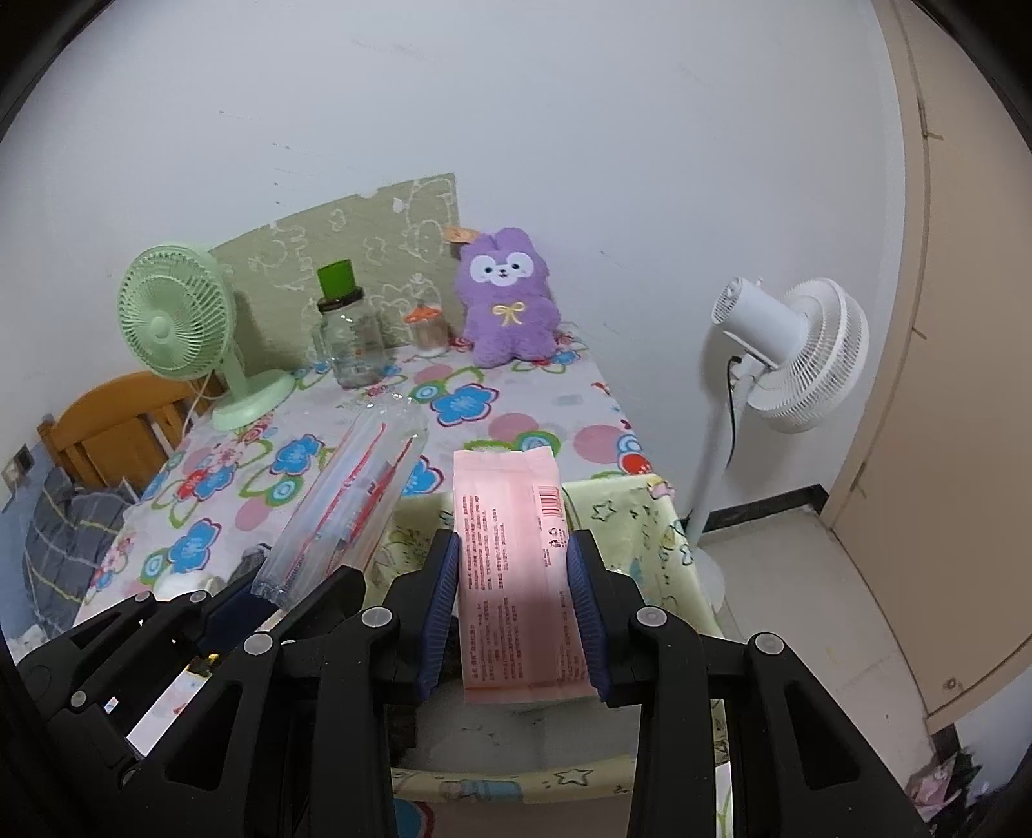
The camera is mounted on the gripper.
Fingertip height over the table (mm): 137
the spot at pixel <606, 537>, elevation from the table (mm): 56
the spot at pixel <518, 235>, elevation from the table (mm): 166
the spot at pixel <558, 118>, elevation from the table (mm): 360
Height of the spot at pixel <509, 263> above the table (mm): 132
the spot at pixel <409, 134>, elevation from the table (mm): 366
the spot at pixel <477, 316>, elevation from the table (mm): 71
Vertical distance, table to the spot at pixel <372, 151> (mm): 353
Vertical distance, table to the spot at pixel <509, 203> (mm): 219
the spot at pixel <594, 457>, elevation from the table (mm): 0
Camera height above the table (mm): 243
